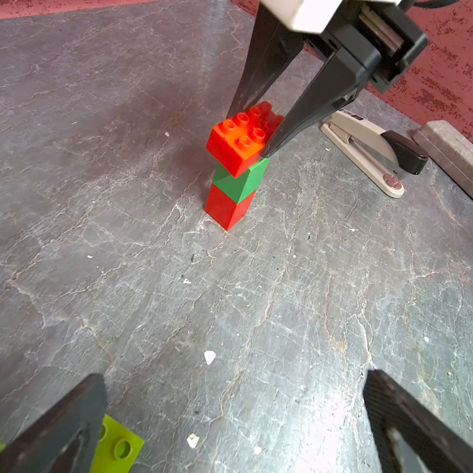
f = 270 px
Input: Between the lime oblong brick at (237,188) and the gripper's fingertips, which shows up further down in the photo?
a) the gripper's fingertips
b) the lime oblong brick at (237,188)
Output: a
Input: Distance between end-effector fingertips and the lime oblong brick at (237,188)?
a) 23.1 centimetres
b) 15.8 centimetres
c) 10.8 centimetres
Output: b
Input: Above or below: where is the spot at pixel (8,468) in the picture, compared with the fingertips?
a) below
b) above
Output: a
